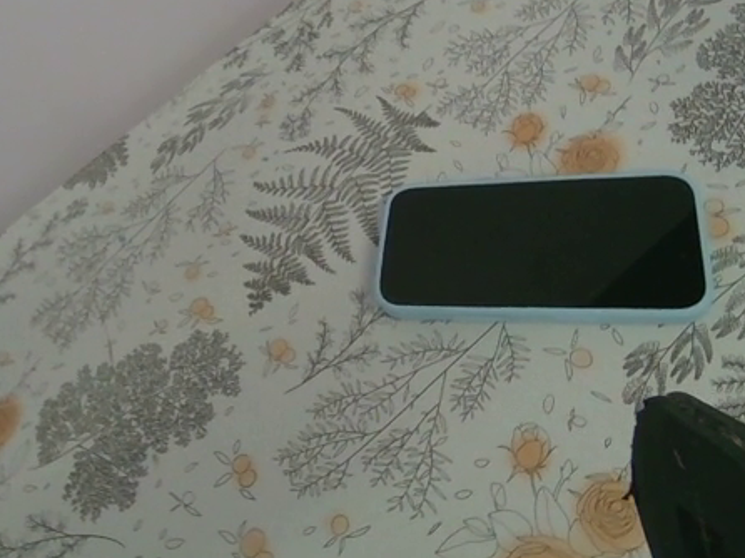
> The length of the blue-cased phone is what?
~150 millimeters
